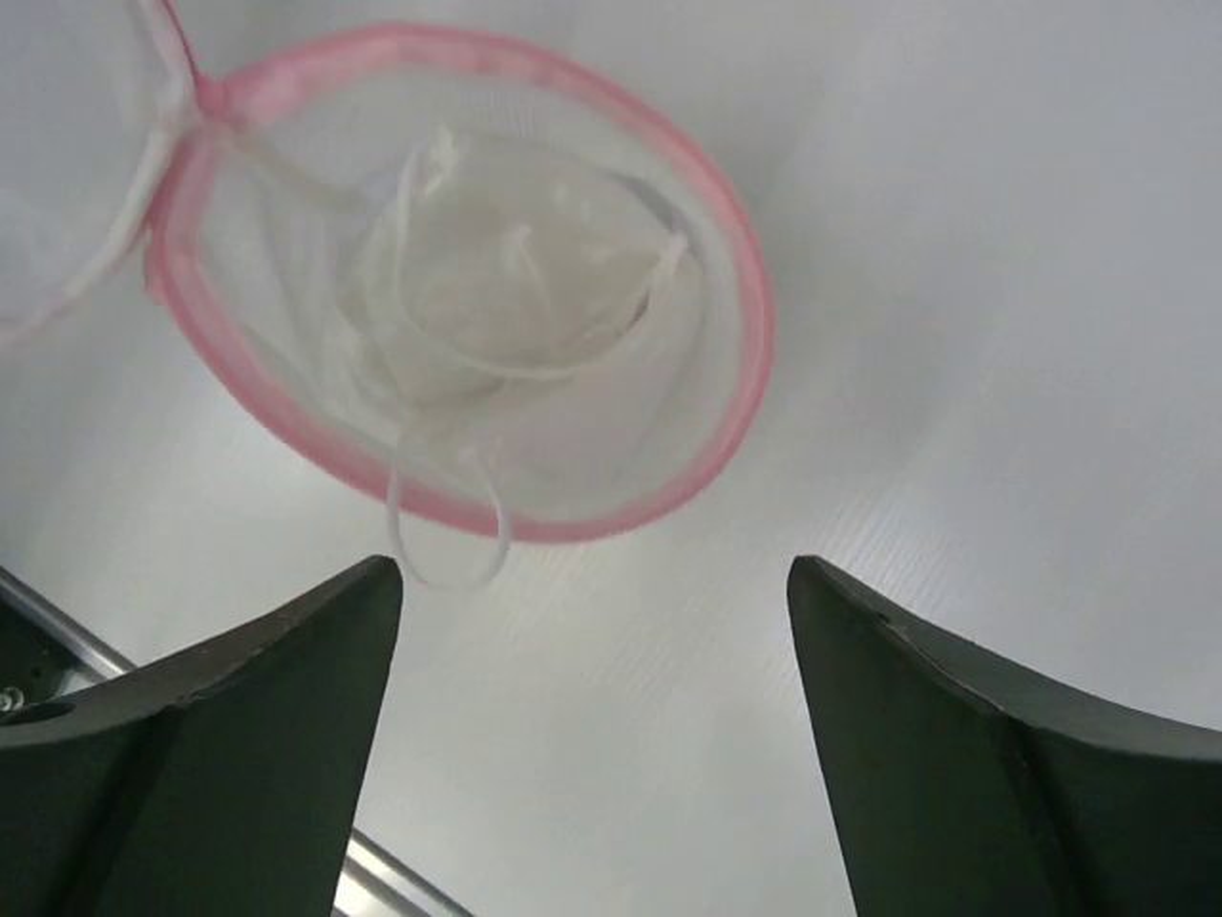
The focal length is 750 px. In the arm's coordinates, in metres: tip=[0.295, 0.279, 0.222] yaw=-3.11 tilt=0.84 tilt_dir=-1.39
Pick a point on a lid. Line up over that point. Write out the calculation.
Lid: at (62, 85)
Spot straight below the gripper: (670, 486)
Gap right in the image ≈ -0.319 m
Gap up in the image ≈ 0.206 m
Image right, in the arm's axes = (cos(yaw), sin(yaw)) = (cos(-3.11), sin(-3.11)) = (-1.000, -0.032)
Image up, in the arm's axes = (-sin(yaw), cos(yaw)) = (0.032, -1.000)
Move = gap right * image right + gap up * image up = -0.319 * (-1.000, -0.032) + 0.206 * (0.032, -1.000) = (0.326, -0.196) m
Target = tip + move = (0.295, 0.279) + (0.326, -0.196) = (0.621, 0.083) m
Length of the move = sqrt(0.326^2 + (-0.196)^2) = 0.380 m
Lined up before moving (within 0.02 m)? 0.380 >= 0.02, so no
